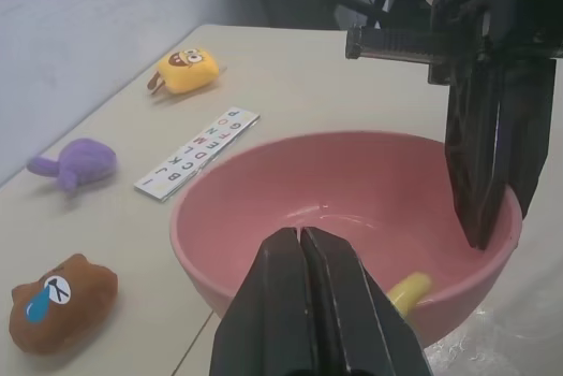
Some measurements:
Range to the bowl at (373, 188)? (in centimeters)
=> 22.1 centimeters
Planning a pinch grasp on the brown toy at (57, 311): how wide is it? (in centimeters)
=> 6.6 centimeters
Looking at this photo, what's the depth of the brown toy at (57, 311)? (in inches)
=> 14.1 inches
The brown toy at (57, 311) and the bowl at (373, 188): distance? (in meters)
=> 0.288 meters
